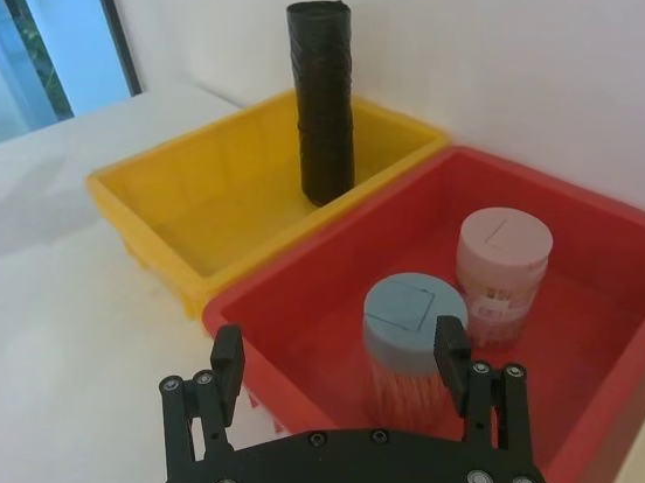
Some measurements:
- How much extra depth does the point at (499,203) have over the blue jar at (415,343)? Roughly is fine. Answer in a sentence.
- The offset in depth of the point at (499,203) relative to the blue jar at (415,343) is 5 inches.
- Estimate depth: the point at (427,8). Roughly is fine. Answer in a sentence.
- From where the picture was taken, the point at (427,8) is about 13 inches away.
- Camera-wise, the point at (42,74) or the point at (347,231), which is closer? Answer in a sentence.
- For the point at (42,74) versus the point at (347,231), closer to the camera is the point at (347,231).
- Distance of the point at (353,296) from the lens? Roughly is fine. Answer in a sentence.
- The depth of the point at (353,296) is 13 inches.
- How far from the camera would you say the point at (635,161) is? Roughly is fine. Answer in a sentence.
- The z-distance from the camera to the point at (635,161) is 11 inches.
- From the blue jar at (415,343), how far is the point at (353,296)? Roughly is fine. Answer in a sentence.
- The 3D distance between the blue jar at (415,343) and the point at (353,296) comes to 5 inches.
